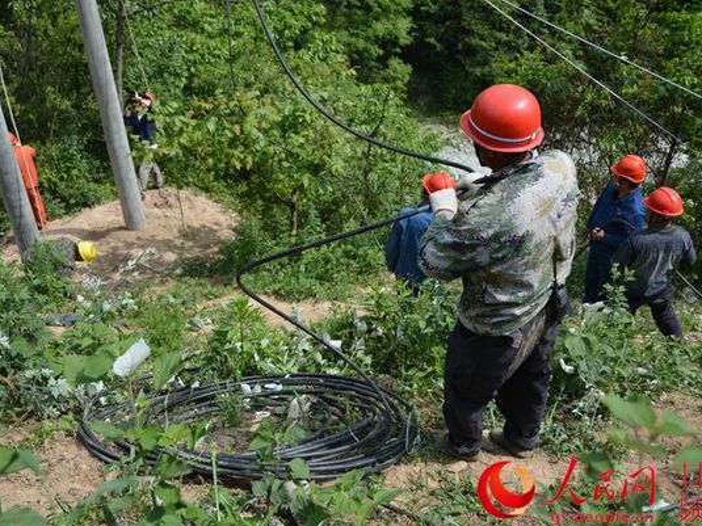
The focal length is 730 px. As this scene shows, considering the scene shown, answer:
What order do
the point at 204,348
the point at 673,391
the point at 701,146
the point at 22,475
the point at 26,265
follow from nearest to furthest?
the point at 22,475
the point at 673,391
the point at 204,348
the point at 26,265
the point at 701,146

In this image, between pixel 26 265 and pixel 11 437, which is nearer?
pixel 11 437

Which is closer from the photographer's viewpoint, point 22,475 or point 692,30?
point 22,475

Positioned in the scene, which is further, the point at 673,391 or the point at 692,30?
the point at 692,30

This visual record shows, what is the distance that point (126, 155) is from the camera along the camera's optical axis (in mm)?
8349

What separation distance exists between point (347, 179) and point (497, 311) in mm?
5775

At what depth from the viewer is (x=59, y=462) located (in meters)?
3.74

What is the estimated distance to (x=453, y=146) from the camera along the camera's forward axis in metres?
16.1

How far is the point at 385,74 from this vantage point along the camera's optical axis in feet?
61.4

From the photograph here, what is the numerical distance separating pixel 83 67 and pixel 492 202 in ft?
35.0

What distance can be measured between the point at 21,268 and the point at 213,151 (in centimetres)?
225

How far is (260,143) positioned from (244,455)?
4321 mm

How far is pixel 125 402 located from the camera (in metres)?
4.16

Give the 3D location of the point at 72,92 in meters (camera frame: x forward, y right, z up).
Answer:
(12.09, -4.60, 2.82)

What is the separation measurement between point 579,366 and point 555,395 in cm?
23

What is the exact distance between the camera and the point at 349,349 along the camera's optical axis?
484 centimetres

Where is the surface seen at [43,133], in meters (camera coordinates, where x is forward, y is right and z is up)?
(12.03, -5.06, 2.14)

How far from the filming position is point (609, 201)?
6260mm

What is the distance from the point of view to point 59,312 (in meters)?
6.16

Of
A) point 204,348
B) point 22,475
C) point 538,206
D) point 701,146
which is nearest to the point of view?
point 538,206

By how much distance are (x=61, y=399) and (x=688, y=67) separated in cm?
717

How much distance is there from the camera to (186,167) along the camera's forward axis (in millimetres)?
8444

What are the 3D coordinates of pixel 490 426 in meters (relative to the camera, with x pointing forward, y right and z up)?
(4.01, 0.76, -0.90)
